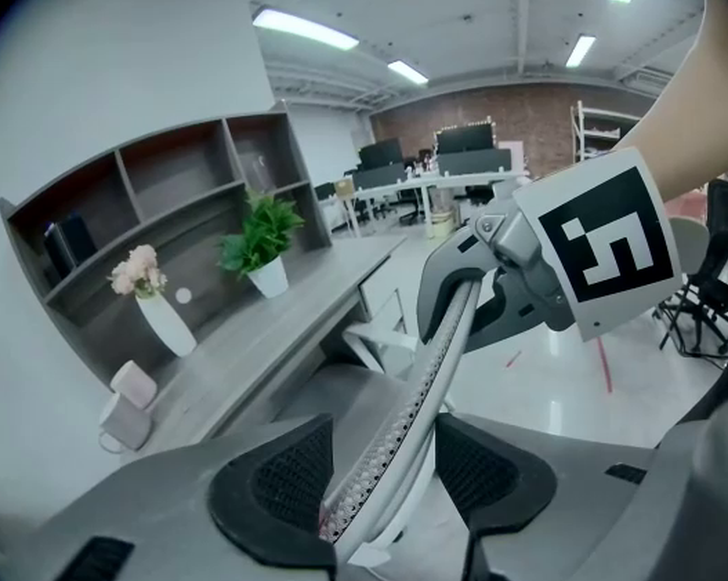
I need the actual distance from the surface at (x=514, y=307) to the surface at (x=497, y=287), not the on-screen one. A rough figure will do. Answer in a sentence.

The distance of the surface at (x=514, y=307) from the surface at (x=497, y=287) is about 19 millimeters.

How far away from the viewer does the surface at (x=514, y=142) sit? A rough figure will do. Answer in a sentence.

The surface at (x=514, y=142) lies at roughly 1563 millimeters from the camera.

Which one is closer to the lens, the surface at (x=375, y=311) or the surface at (x=457, y=483), in this image? Answer in a sentence.

Comparing the surface at (x=375, y=311) and the surface at (x=457, y=483), the smaller distance from the camera belongs to the surface at (x=457, y=483).

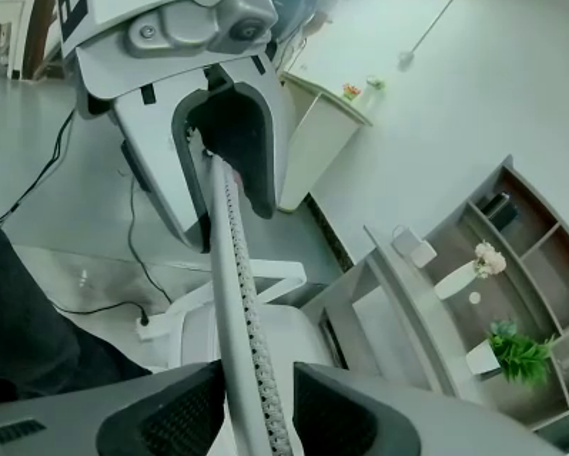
I need the actual distance from the surface at (x=293, y=117) to the surface at (x=415, y=384), not the on-screen one. A rough figure will do. Answer in a sentence.

The distance of the surface at (x=293, y=117) from the surface at (x=415, y=384) is about 1859 millimeters.

How far away from the viewer does the surface at (x=314, y=416) sit? A rough figure will do. Answer in a sentence.

The surface at (x=314, y=416) lies at roughly 76 millimeters from the camera.

Which one is closer to the lens, the surface at (x=362, y=137) or the surface at (x=415, y=384), in this image? Answer in a sentence.

Comparing the surface at (x=362, y=137) and the surface at (x=415, y=384), the smaller distance from the camera belongs to the surface at (x=415, y=384).

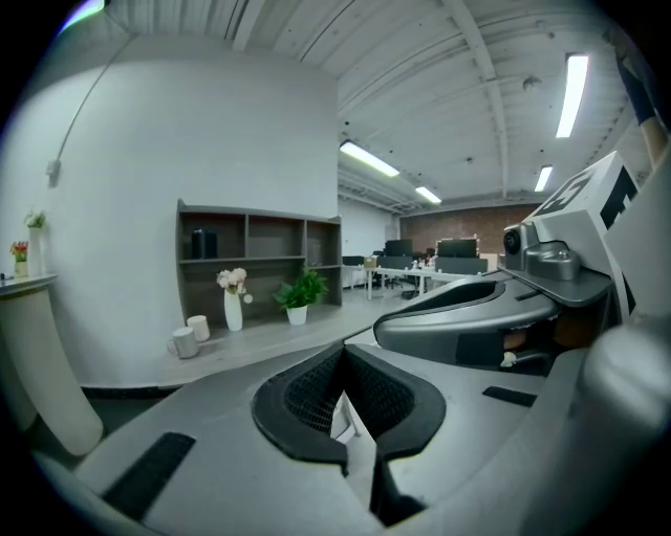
I need the actual distance from the surface at (x=258, y=359) to the surface at (x=444, y=252), not the on-screen one. A rough figure will do. Answer in a sentence.

The distance of the surface at (x=258, y=359) from the surface at (x=444, y=252) is about 2618 millimeters.

How far away from the viewer does the surface at (x=408, y=185) sit? A rough figure will do. Answer in a sentence.

The surface at (x=408, y=185) lies at roughly 3418 millimeters from the camera.

Which one is closer to the lens, the surface at (x=258, y=359) or the surface at (x=430, y=155), in this image? Answer in a sentence.

Comparing the surface at (x=258, y=359) and the surface at (x=430, y=155), the smaller distance from the camera belongs to the surface at (x=258, y=359).

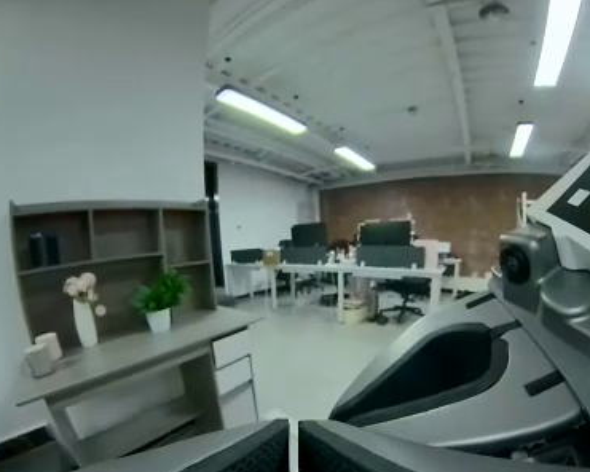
I need the actual distance from the surface at (x=265, y=219) to the surface at (x=423, y=273), not the on-screen one. A rough figure will do. Answer in a sentence.

The distance of the surface at (x=265, y=219) from the surface at (x=423, y=273) is about 3369 millimeters.

How far away from the viewer does the surface at (x=342, y=275) sit? A rough figure will do. Answer in a sentence.

The surface at (x=342, y=275) lies at roughly 2893 millimeters from the camera.

Which one is closer to the lens, the surface at (x=423, y=273) or the surface at (x=291, y=278), in this image? Answer in a sentence.

Comparing the surface at (x=423, y=273) and the surface at (x=291, y=278), the smaller distance from the camera belongs to the surface at (x=423, y=273).

